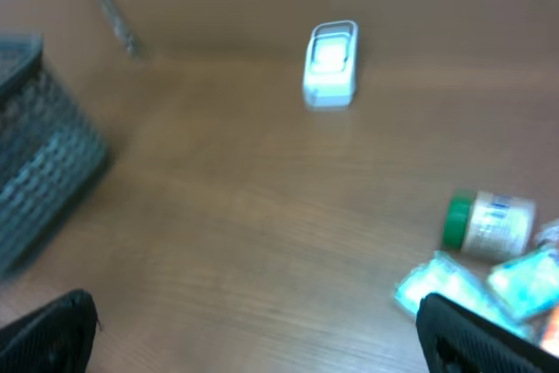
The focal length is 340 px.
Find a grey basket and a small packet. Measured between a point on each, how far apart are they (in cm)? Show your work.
Grey basket: at (19, 154), depth ≈ 56.8 cm
Small packet: at (442, 278), depth ≈ 39.6 cm
Gap across the image ≈ 64.7 cm
Depth gap = 56.8 - 39.6 = 17.2 cm
Straight-line distance = sqrt(gap across the image^2 + depth gap^2) = sqrt(64.7^2 + 17.2^2) = 66.9 cm
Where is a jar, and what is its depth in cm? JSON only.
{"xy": [488, 224], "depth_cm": 38.3}
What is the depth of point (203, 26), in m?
0.904
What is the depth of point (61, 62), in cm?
101.2
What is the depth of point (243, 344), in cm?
44.6
